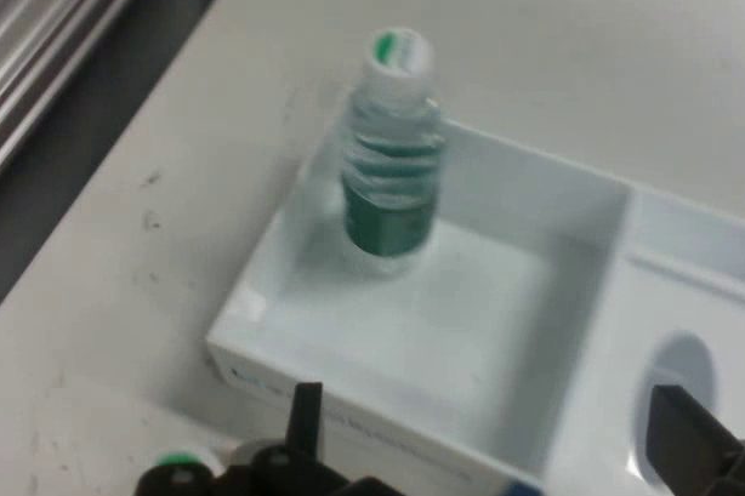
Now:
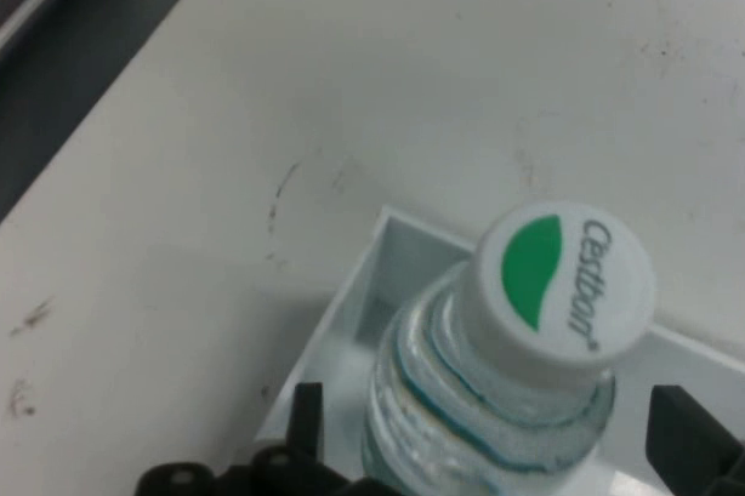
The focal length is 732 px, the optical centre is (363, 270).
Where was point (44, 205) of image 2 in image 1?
[153, 102]
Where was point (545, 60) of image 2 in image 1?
[455, 3]
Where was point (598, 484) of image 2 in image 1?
[484, 232]
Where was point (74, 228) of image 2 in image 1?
[172, 113]
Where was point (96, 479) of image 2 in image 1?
[199, 239]
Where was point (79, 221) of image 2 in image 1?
[174, 109]
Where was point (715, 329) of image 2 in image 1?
[555, 148]
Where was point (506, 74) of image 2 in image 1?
[431, 13]
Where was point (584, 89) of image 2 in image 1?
[479, 19]
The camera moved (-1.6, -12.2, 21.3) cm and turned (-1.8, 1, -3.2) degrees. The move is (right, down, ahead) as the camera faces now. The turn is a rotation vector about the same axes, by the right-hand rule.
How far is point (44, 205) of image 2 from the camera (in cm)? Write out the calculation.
In image 1: (153, 102)
Lens distortion: small
With the camera's turn undone = (153, 102) rotated by (1.8, -1, 3.2) degrees = (148, 65)
Parallax in y = 65 - 205 = -140 px
Pixels from centre = 65 - 270 = -205 px
Depth = (focal length × move down - pixels from centre × move ahead) / parallax = (732 × (-12.2) - (-205) × 21.3) / (-140) = (-8930.4 - (-4366.5)) / (-140) = -4563.9 / (-140) = 32.6 cm
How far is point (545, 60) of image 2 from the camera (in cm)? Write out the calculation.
In image 1: (455, 3)
Lens distortion: small
With the camera's turn undone = (455, 3) rotated by (1.8, -1, 3.2) degrees = (459, -17)
Parallax in x = 459 - 545 = -86 px
Pixels from centre = 459 - 363 = 96 px
Depth = (focal length × move right - pixels from centre × move ahead) / parallax = (732 × (-1.6) - 96 × 21.3) / (-86) = (-1171.2 - 2044.8) / (-86) = -3216 / (-86) = 37.4 cm
